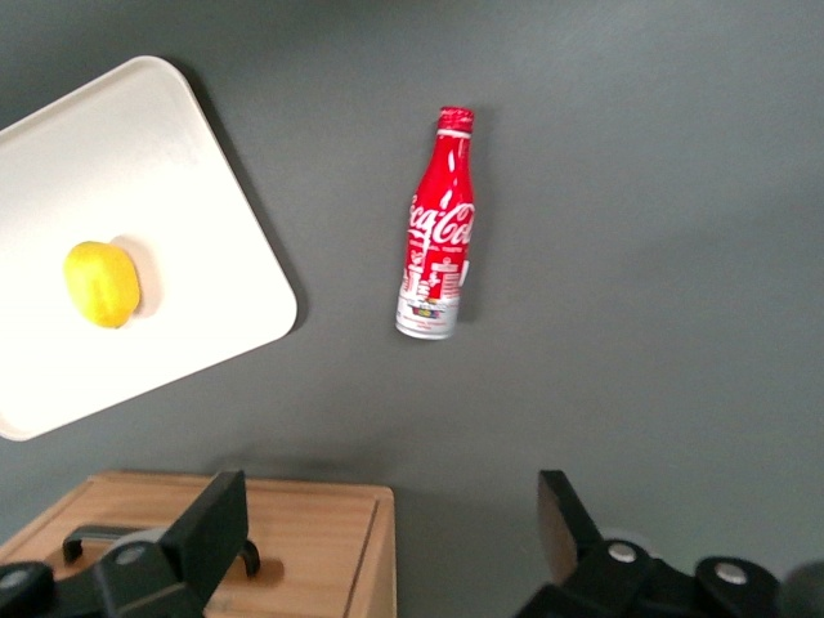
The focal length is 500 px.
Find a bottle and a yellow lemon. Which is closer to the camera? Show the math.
Bottle: pixel (442, 211), depth ~ 37.9 cm
Yellow lemon: pixel (98, 271), depth ~ 43.4 cm
Compare the depths: 37.9 < 43.4
Closer: bottle
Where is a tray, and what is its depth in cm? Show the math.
Location: (119, 164)
Edges: (44, 108), (156, 387)
Size in the image = sqrt((156 - 44)**2 + (387 - 108)**2) = 301 px
True size ~ 27.3 cm
Depth = focal length * true size / size in the image = 500 * 27.3 / 301 = 45.3 cm
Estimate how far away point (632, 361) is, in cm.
45.7
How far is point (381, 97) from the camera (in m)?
0.41
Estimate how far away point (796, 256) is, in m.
0.42
